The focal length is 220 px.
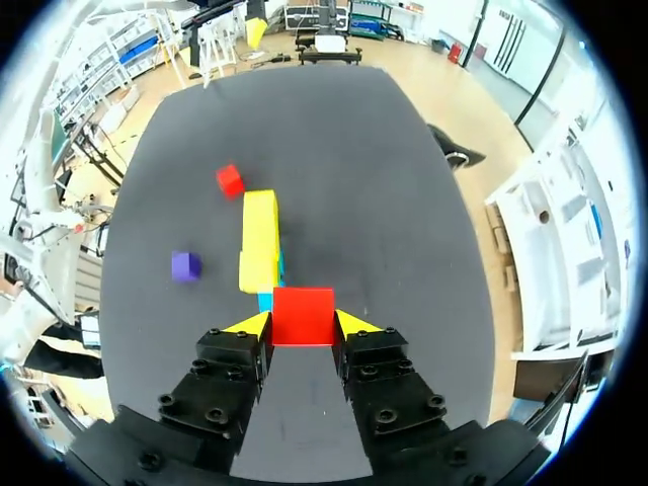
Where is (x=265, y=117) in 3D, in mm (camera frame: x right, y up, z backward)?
(-88, 233, -372)

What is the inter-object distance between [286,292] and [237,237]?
194 mm

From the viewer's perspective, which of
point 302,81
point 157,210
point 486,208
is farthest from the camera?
point 486,208

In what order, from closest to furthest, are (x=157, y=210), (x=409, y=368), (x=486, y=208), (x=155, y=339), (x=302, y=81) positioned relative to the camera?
(x=409, y=368)
(x=155, y=339)
(x=157, y=210)
(x=302, y=81)
(x=486, y=208)

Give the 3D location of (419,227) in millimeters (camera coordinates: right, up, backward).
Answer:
(162, 12, -288)

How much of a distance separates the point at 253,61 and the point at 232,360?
2990 mm

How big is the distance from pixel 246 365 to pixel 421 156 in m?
0.405

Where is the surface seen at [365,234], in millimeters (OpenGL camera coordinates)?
(74, 2, -284)

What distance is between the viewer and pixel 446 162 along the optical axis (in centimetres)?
33.6

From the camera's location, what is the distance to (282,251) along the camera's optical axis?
27.6 centimetres

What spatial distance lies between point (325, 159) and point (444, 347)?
1.117 ft

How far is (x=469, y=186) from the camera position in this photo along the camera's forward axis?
1263 millimetres

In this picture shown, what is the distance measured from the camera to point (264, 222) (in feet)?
0.632

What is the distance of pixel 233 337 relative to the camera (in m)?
0.076

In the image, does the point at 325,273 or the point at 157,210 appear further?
the point at 157,210

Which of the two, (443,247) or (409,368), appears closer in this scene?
(409,368)

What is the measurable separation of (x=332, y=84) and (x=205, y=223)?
42.4 cm

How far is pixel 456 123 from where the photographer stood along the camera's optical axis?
5.152 feet

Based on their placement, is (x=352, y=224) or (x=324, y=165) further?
(x=324, y=165)

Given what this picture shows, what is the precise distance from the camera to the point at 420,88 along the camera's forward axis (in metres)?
1.774

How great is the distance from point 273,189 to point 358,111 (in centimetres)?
25.1

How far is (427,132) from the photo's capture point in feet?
1.199

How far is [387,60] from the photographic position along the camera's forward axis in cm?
203.5
